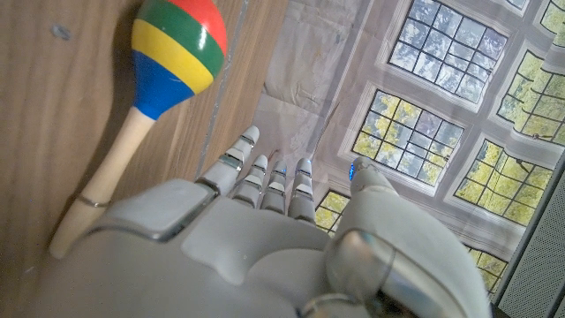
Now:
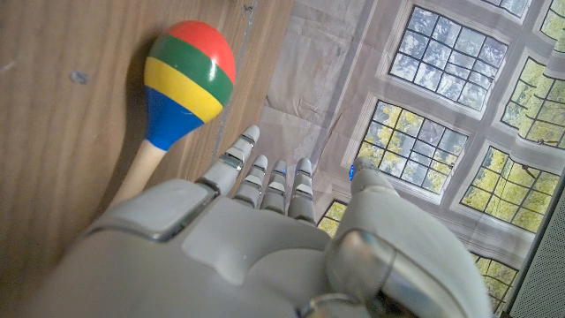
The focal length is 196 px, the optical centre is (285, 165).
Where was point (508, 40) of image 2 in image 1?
[508, 32]
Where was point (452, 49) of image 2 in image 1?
[452, 40]
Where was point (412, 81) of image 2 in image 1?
[412, 71]
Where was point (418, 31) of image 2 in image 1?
[418, 19]
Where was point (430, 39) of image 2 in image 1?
[431, 28]
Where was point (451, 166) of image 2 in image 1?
[446, 158]
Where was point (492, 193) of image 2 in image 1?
[485, 186]
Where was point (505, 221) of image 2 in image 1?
[497, 214]
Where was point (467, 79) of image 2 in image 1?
[465, 71]
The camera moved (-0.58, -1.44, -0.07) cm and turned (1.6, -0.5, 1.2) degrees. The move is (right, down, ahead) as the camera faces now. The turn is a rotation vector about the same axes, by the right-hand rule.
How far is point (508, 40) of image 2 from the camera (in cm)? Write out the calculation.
Same point in image 1: (508, 32)
Lens distortion: small, but non-square pixels can throw off triangulation
Estimated depth ≈ 51.4 cm
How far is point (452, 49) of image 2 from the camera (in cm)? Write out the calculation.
Same point in image 1: (452, 40)
Lens distortion: small, but non-square pixels can throw off triangulation
Estimated depth ≈ 51.4 cm
